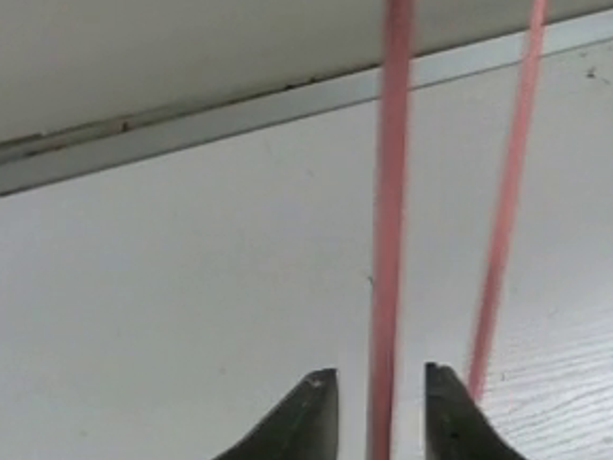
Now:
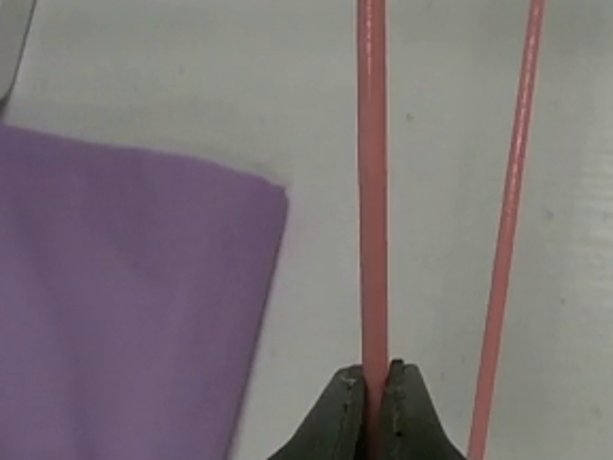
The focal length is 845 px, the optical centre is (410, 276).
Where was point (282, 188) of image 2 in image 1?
out of view
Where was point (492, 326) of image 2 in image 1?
out of view
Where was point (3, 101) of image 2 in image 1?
out of view
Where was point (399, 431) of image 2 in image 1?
on the gripper
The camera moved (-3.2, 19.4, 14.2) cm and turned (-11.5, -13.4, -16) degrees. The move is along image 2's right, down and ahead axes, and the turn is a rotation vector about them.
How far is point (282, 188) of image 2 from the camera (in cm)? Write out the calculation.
Same point in image 1: out of view, so can't triangulate
Depth ≈ 30.5 cm
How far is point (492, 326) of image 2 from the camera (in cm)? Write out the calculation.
Same point in image 1: out of view, so can't triangulate
Depth ≈ 27.8 cm
